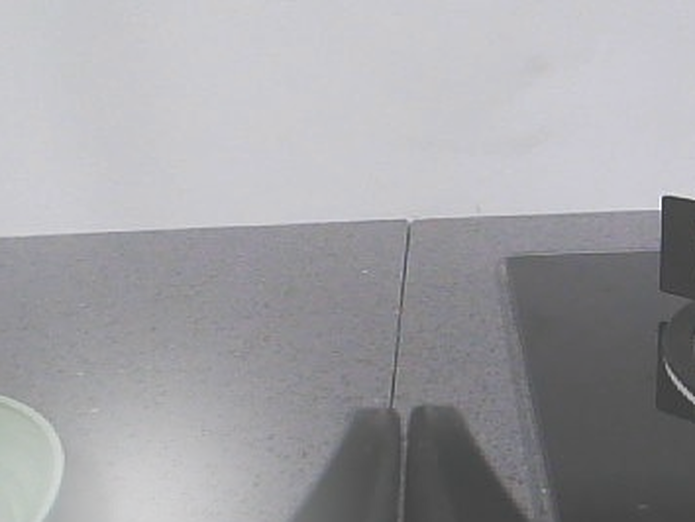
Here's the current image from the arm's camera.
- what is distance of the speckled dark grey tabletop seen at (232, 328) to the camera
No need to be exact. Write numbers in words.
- fifty-two centimetres
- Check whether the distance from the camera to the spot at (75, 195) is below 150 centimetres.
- yes
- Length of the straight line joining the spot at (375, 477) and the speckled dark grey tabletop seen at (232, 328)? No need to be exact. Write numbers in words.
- forty-two centimetres
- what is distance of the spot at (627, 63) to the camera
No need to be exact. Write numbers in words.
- sixty-three centimetres
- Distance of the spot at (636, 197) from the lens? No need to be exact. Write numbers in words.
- sixty-six centimetres
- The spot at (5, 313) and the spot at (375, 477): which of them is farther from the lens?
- the spot at (5, 313)
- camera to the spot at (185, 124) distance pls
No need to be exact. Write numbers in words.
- sixty-seven centimetres
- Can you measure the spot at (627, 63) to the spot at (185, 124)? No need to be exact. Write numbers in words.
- thirty centimetres
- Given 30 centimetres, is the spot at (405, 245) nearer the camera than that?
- no
